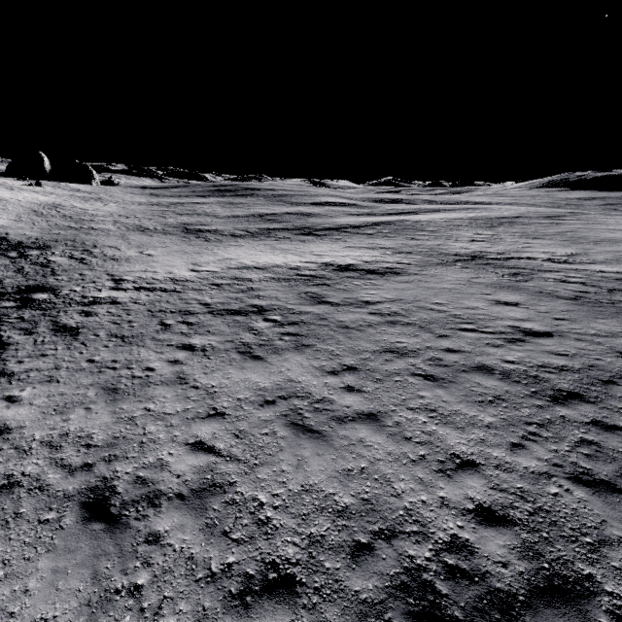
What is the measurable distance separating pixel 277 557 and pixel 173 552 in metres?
1.69

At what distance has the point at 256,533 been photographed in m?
5.24

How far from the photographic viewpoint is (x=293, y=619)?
4223 mm

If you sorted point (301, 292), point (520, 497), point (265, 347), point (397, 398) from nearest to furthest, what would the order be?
point (520, 497) < point (397, 398) < point (265, 347) < point (301, 292)

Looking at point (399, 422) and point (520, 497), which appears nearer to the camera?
point (520, 497)

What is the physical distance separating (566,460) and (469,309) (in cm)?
809

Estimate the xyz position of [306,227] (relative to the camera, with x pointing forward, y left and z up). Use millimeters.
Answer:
(40125, 564, 10721)

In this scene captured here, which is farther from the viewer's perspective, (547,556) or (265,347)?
(265,347)

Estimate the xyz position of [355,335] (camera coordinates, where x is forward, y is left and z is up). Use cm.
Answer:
(1185, -169, -94)

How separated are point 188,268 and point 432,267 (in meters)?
16.9

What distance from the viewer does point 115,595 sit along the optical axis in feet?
14.8

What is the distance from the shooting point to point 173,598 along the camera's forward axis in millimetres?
4457

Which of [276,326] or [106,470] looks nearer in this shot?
[106,470]

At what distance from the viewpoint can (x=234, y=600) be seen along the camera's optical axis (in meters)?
4.42

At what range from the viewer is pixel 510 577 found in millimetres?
4551

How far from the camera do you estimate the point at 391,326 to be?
1256cm

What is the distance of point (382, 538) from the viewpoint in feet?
16.7

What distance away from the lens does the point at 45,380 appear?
376 inches

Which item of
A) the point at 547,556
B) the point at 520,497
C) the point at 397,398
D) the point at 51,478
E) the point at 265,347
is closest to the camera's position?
the point at 547,556

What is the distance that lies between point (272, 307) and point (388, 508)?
419 inches

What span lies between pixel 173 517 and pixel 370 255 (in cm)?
2261

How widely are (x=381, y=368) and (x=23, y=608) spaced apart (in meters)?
8.52

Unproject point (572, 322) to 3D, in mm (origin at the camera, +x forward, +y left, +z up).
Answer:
(11766, -9909, -423)
